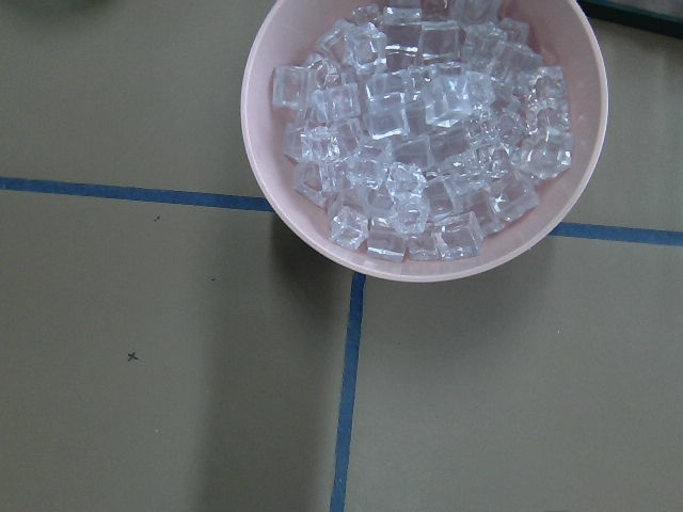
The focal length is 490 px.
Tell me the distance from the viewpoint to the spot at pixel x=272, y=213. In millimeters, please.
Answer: 376 millimeters
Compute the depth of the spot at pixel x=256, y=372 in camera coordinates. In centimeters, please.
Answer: 37.0 centimeters
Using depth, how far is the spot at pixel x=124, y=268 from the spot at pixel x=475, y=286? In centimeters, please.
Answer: 26.7 centimeters
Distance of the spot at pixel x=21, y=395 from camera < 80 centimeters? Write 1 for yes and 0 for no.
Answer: 1
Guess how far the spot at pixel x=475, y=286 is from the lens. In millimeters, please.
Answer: 362 millimeters
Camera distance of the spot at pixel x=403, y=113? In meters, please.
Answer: 0.304 meters
